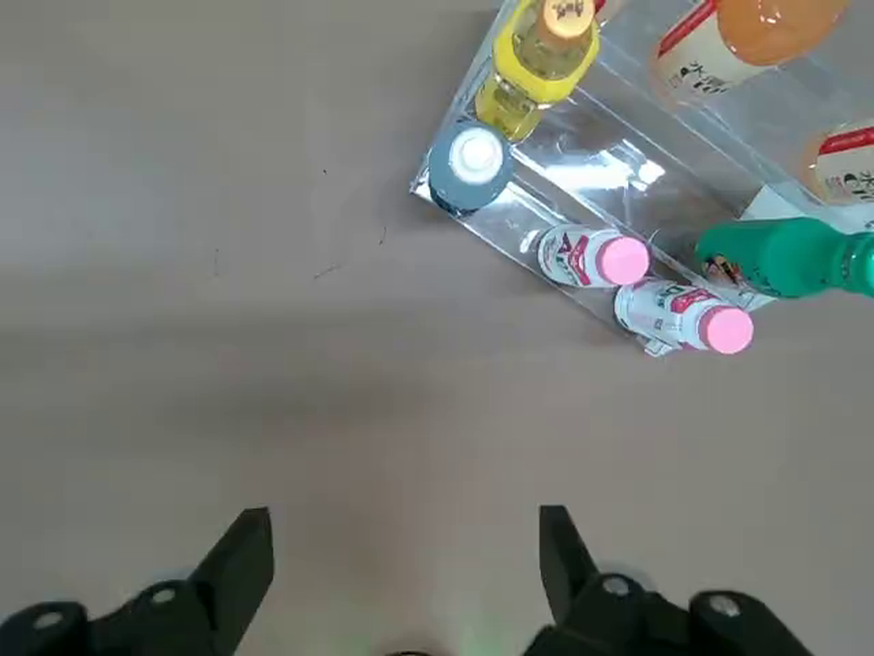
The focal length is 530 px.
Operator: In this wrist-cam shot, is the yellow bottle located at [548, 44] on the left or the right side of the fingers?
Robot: right
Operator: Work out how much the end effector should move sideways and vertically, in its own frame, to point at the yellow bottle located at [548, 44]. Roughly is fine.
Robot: 3 inches to the right and 8 inches up
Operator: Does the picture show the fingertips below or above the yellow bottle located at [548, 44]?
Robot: below
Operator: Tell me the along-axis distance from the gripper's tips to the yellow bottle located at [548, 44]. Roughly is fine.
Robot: 7 inches
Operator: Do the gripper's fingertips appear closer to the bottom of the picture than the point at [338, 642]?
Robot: no
